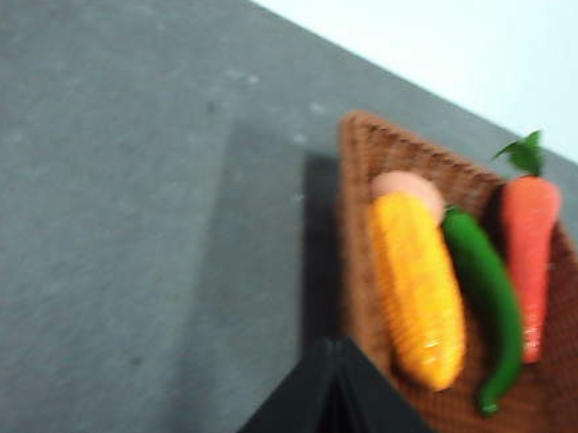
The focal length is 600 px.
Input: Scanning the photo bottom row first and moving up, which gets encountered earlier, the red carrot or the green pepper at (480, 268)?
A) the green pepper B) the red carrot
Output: A) the green pepper
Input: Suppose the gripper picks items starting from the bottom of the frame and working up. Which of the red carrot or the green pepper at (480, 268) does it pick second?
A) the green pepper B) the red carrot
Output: B) the red carrot
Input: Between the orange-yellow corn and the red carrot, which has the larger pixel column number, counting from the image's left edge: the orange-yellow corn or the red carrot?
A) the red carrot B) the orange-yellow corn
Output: A) the red carrot
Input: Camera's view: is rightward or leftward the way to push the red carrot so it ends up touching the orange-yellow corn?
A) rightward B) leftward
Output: B) leftward
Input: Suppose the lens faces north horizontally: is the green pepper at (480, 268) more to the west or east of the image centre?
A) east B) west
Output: A) east
